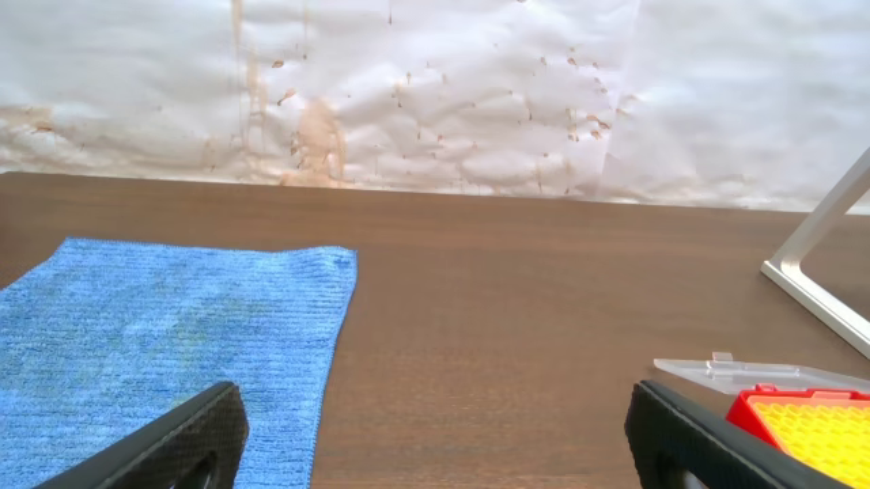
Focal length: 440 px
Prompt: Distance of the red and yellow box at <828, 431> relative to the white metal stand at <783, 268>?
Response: 29.2 centimeters

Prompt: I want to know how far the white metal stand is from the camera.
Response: 46.4 centimeters

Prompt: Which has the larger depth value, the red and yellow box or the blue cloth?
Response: The blue cloth

